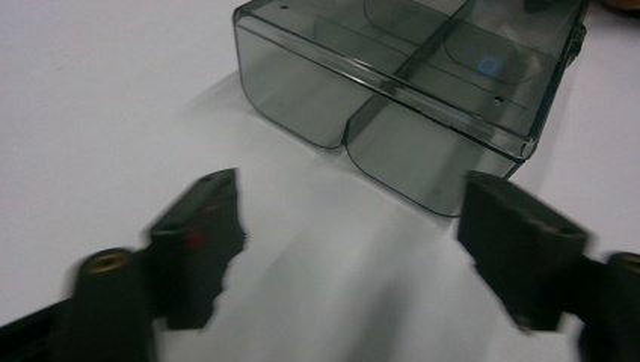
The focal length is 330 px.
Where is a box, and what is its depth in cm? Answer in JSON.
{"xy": [393, 83], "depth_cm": 11.3}
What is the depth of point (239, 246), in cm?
9.0
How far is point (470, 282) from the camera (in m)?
0.12
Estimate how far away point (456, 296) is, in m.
0.12
